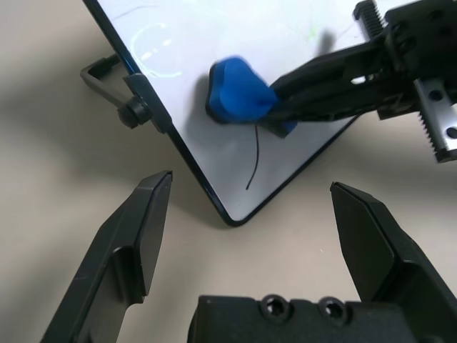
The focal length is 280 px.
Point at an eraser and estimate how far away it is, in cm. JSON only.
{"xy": [239, 93], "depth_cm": 16.6}
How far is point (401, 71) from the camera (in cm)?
15.2
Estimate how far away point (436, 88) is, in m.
0.14
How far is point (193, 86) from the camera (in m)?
0.16
